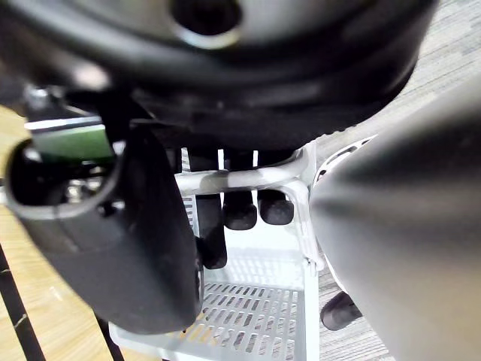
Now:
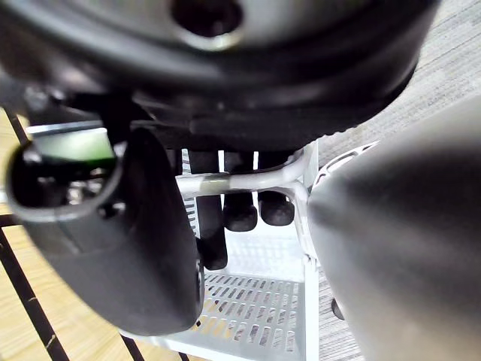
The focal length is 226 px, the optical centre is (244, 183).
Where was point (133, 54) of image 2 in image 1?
moved
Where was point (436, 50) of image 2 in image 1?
[429, 74]
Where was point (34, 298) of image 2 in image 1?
[7, 270]
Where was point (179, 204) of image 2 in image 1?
on the gripper
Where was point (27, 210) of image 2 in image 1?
on the gripper
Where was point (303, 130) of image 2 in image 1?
on the gripper
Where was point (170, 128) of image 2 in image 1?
on the gripper
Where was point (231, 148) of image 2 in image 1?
on the gripper
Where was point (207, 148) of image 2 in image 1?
on the gripper
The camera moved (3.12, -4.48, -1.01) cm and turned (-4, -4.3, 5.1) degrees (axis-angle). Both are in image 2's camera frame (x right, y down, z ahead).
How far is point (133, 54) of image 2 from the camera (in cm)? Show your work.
Match in image 1: it moved, so can't triangulate
Depth by eye ≈ 4.3 cm
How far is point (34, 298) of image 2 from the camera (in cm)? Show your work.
Match in image 1: (7, 270)
Lens distortion: too large to triangulate
Depth by eye ≈ 28.2 cm
